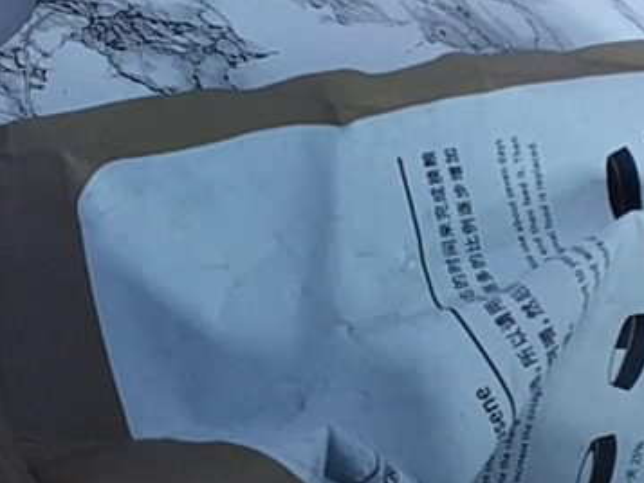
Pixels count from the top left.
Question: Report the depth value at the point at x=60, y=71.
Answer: 0.262 metres.

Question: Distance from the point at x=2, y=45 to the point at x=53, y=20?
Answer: 0.028 metres.

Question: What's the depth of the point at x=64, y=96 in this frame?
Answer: 0.259 metres.

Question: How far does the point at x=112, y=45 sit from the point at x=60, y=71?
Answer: 0.028 metres.

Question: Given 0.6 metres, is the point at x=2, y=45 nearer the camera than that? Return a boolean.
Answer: True

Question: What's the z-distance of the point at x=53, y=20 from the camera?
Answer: 0.268 metres.

